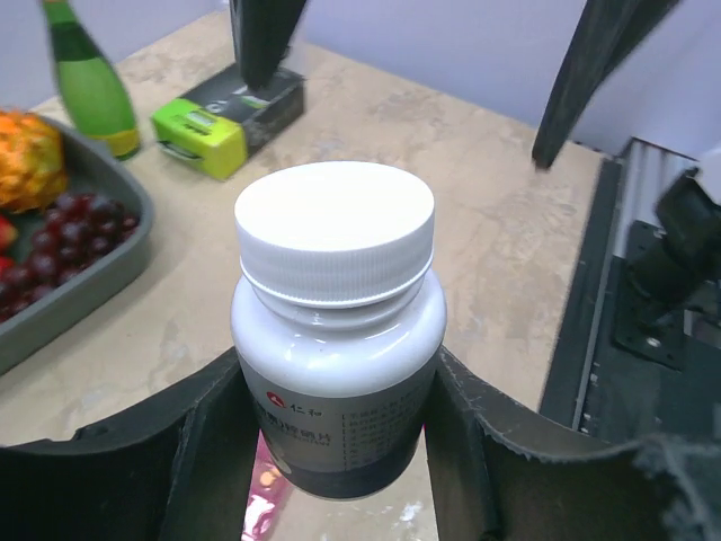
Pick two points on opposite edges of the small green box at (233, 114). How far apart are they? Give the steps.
Real span ≈ 10.8 cm
Edge pixels: (205, 81), (261, 147)
Span in pixels = √((261 - 205)² + (147 - 81)²) = 87 px
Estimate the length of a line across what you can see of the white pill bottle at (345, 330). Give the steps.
Real span ≈ 4.7 cm
Edge pixels: (232, 330), (444, 330)
Span in pixels = 444 - 232 = 212 px
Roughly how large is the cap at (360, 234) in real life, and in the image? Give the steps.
Real span ≈ 3.5 cm
Edge pixels: (238, 234), (432, 234)
Span in pixels = 432 - 238 = 194 px
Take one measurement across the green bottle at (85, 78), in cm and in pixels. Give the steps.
Real span ≈ 6.1 cm
Edge pixels: (58, 93), (111, 65)
Span in pixels = √((111 - 58)² + (93 - 65)²) = 60 px
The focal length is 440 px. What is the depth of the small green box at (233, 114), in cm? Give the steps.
Distance = focal length · real span / span in pixels = 440 · 10.8 / 87 = 54.6 cm
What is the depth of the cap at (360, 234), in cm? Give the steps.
Distance = focal length · real span / span in pixels = 440 · 3.5 / 194 = 7.9 cm
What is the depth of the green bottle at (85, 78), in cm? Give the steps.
Distance = focal length · real span / span in pixels = 440 · 6.1 / 60 = 44.7 cm
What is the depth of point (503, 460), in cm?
6.1
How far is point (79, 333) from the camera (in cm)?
39.3
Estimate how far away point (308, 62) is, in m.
0.713
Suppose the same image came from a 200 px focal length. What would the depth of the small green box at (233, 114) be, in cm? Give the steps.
Distance = focal length · real span / span in pixels = 200 · 10.8 / 87 = 24.8 cm
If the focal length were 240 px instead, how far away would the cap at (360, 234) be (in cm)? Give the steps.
Distance = focal length · real span / span in pixels = 240 · 3.5 / 194 = 4.3 cm
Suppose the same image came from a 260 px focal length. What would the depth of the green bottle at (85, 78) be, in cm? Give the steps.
Distance = focal length · real span / span in pixels = 260 · 6.1 / 60 = 26.4 cm
